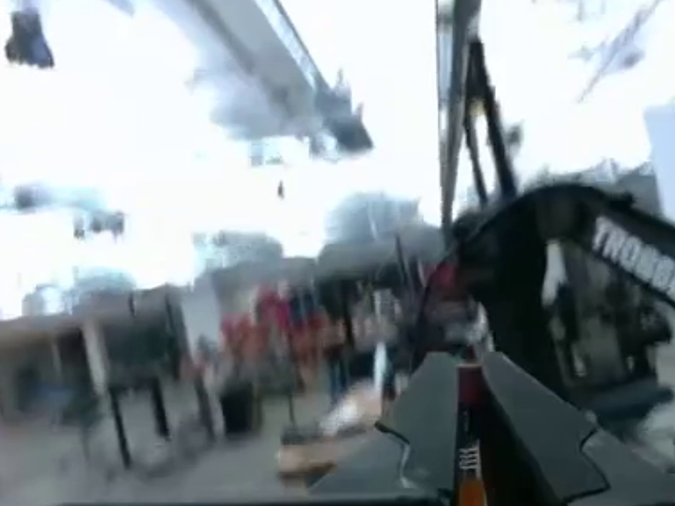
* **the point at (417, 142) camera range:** 4.51 m.
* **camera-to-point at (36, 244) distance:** 4.59 m.
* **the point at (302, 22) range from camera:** 3.56 m.
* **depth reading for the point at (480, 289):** 0.46 m.
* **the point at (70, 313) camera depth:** 4.74 m.
